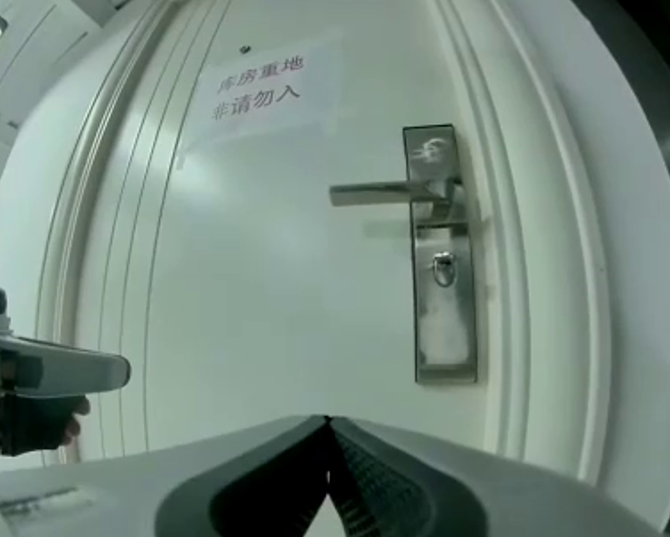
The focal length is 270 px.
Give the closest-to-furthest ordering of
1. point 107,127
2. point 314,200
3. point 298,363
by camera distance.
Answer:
1. point 298,363
2. point 314,200
3. point 107,127

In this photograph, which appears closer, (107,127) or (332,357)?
(332,357)

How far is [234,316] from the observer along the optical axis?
0.36 metres

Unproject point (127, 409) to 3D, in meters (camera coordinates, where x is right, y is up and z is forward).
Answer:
(-0.380, -0.256, 0.382)

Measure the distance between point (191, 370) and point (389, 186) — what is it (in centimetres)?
37.2

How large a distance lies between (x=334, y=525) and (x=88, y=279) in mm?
664

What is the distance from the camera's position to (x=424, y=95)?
1.139 feet

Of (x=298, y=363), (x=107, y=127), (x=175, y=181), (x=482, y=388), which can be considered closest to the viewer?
(x=482, y=388)

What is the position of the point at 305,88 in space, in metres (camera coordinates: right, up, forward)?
(-0.049, 0.306, 0.408)

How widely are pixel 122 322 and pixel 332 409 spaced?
42.0 cm

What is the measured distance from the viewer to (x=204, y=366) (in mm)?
356

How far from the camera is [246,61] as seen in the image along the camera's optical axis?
1.534 feet

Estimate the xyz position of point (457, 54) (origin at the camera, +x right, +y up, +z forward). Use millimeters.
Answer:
(178, 313, 316)

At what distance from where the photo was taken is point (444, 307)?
281 millimetres

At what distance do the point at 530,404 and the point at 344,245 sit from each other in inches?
10.59

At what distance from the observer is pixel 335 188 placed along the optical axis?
277mm

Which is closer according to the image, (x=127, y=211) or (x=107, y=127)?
(x=127, y=211)

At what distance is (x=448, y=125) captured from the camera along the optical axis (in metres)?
0.32

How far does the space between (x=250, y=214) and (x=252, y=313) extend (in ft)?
0.47

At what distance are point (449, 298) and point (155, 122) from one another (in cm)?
69.3

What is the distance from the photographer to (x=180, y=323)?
381 millimetres

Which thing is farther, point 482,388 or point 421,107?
point 421,107

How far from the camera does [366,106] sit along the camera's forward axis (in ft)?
1.21
